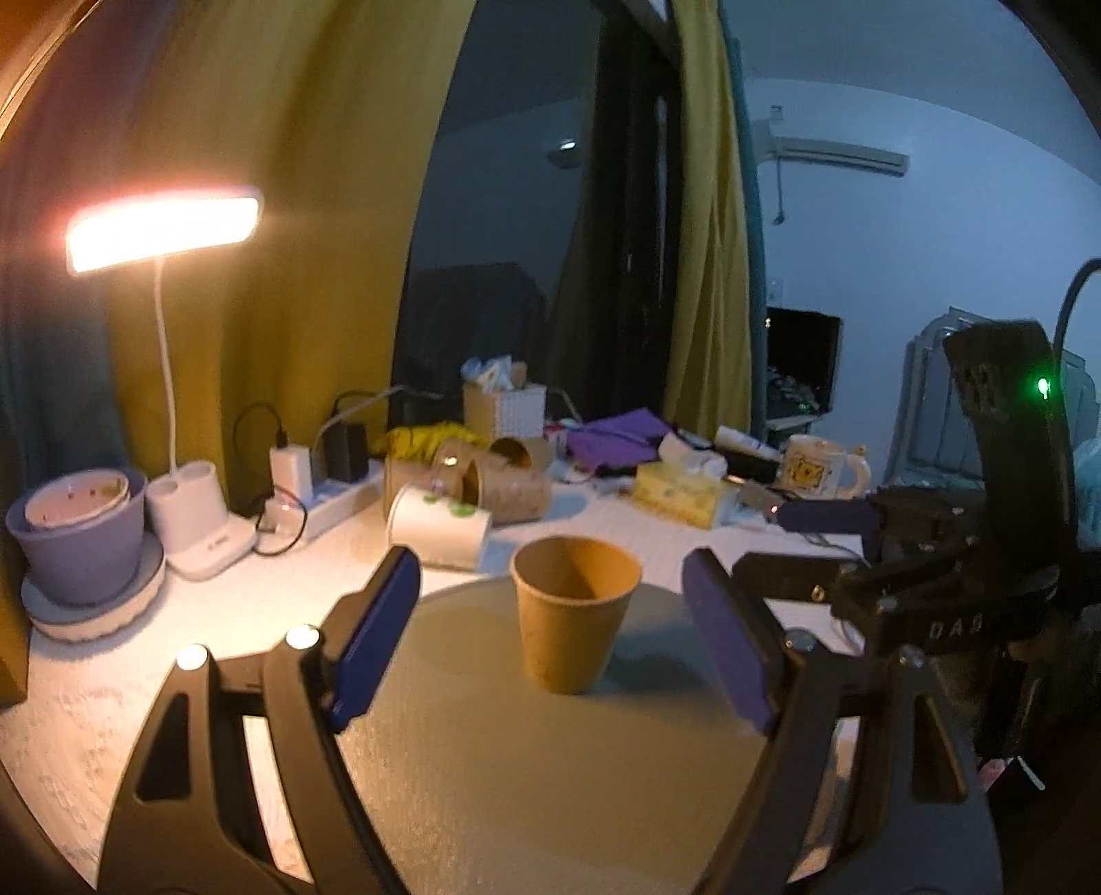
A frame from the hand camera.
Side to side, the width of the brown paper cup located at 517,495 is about 6.3 cm.
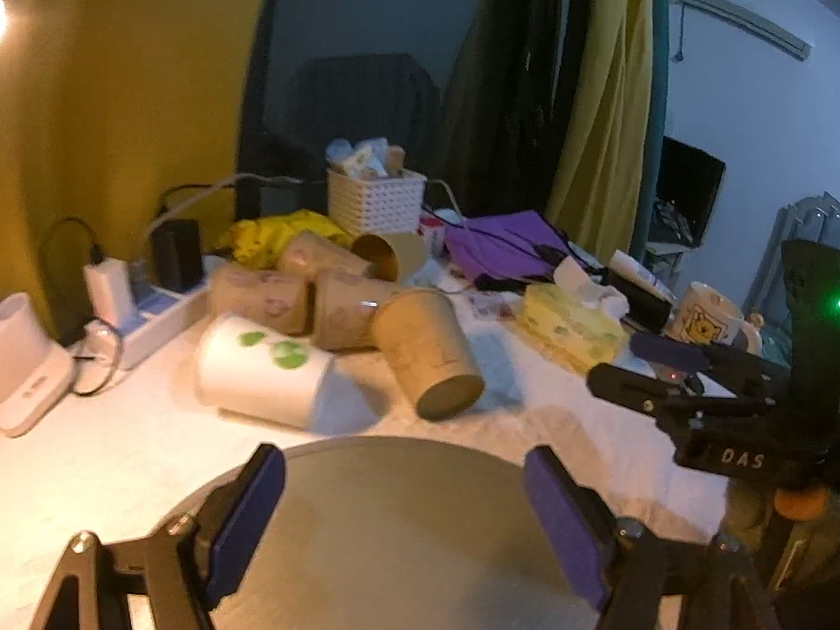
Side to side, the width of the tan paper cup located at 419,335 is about 5.7 cm.
